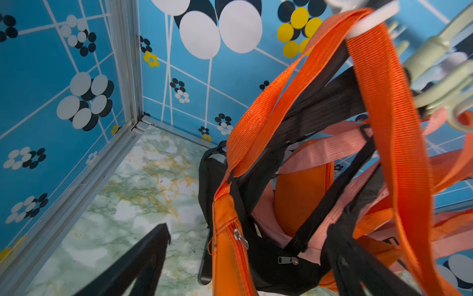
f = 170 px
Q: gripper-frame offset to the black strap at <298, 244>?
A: Right by 0.091m, down by 0.186m and forward by 0.112m.
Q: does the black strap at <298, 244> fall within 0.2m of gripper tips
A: No.
